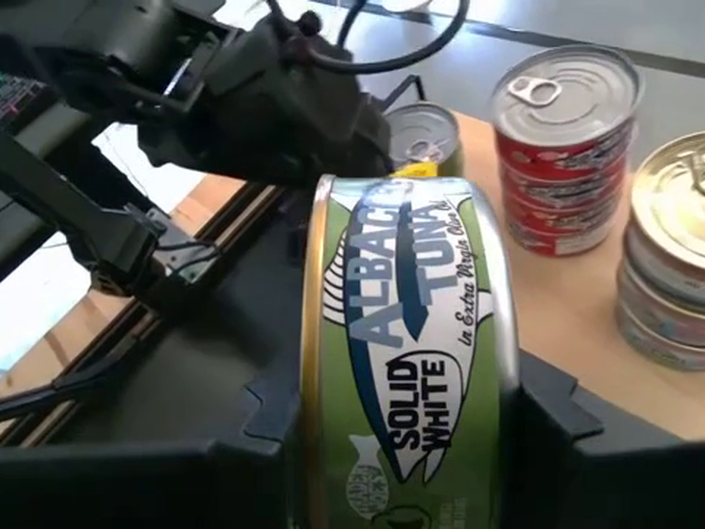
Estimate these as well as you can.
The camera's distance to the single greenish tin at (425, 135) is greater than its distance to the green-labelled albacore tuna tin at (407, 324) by 318 mm.
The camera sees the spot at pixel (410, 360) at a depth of 76 mm.
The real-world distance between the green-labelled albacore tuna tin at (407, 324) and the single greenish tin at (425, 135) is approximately 342 mm.
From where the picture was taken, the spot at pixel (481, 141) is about 491 mm away.
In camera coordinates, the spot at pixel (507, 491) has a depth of 78 mm.
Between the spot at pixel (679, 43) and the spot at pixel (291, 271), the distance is 1894 mm.
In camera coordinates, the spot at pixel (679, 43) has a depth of 1751 mm.
